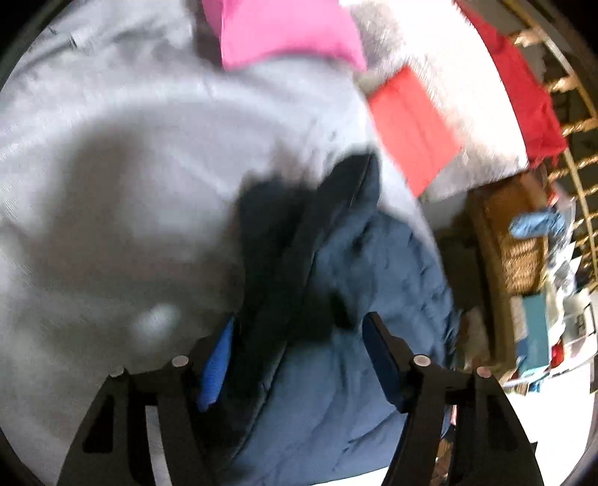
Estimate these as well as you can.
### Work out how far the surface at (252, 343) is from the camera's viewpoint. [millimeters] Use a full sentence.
In camera coordinates, the surface at (252, 343) has a depth of 104 mm.

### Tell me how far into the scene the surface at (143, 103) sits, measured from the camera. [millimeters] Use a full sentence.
The distance from the camera to the surface at (143, 103) is 132 mm.

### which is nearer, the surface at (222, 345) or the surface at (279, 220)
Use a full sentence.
In the depth comparison of the surface at (222, 345) and the surface at (279, 220), the closer one is the surface at (222, 345).

